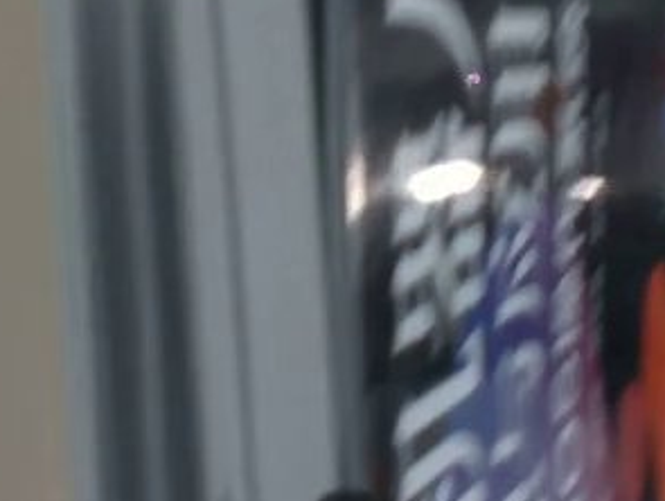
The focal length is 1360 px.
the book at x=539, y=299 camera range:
0.236 m.
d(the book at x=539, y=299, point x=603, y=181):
0.038 m.
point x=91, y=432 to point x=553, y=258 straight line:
0.088 m.
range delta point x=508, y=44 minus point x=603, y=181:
-0.045 m.
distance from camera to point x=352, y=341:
0.180 m.
